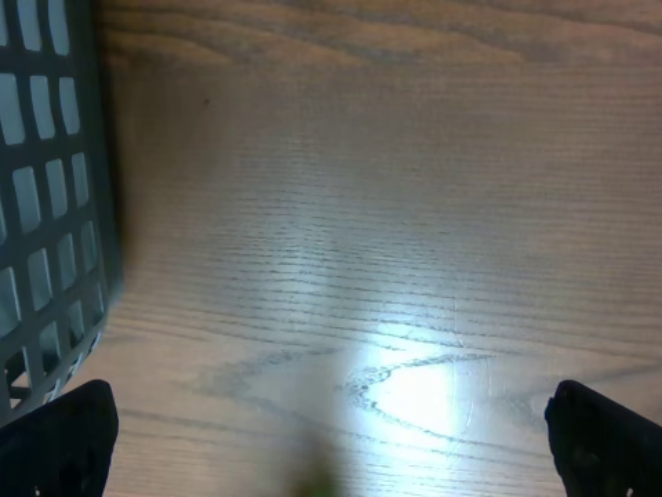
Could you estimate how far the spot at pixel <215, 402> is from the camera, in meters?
~0.329 m
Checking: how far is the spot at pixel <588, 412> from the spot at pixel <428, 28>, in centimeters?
~21.8 cm
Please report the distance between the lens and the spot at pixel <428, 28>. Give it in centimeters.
~24.1 cm
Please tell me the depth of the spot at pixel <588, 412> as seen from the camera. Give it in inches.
~3.2 in
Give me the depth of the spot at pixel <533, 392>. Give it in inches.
~12.1 in
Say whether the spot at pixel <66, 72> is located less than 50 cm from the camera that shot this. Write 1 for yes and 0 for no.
1
